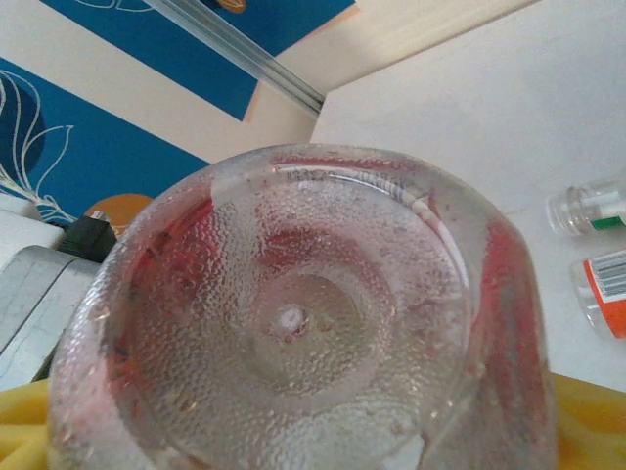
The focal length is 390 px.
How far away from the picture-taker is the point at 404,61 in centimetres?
64.1

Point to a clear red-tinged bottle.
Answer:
(293, 323)

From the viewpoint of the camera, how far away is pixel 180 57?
27.73 inches

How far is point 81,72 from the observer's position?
2.021 feet

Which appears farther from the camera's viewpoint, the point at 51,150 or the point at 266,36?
the point at 266,36

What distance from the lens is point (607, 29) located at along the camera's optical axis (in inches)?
15.13

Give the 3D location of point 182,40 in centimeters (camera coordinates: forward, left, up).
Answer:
(70.4, 23.7, 35.9)

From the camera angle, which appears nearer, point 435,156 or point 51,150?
point 435,156

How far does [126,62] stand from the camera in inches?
25.69

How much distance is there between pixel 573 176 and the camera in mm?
357

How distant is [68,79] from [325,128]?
0.45m

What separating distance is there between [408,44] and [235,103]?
34.7cm

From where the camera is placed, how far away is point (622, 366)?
0.28 m

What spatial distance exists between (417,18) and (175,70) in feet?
1.40

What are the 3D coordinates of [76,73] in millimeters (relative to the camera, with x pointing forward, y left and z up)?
(613, 377, 259)

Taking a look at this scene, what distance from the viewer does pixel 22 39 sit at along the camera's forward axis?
0.57 meters

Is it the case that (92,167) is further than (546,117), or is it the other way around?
(92,167)

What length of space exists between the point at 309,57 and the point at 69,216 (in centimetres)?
50.9
